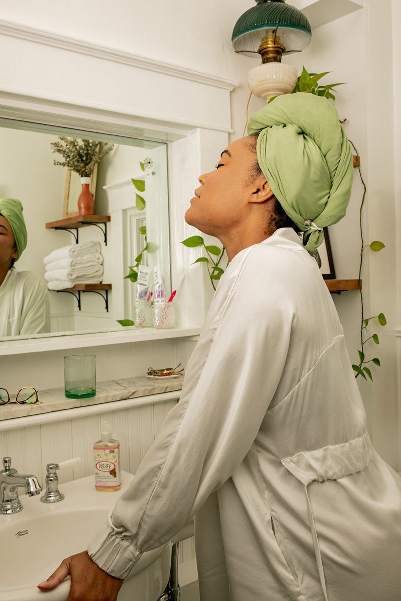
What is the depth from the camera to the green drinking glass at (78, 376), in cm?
139.5
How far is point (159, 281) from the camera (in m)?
1.651
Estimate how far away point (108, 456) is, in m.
1.337
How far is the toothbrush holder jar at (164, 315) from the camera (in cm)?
162.4
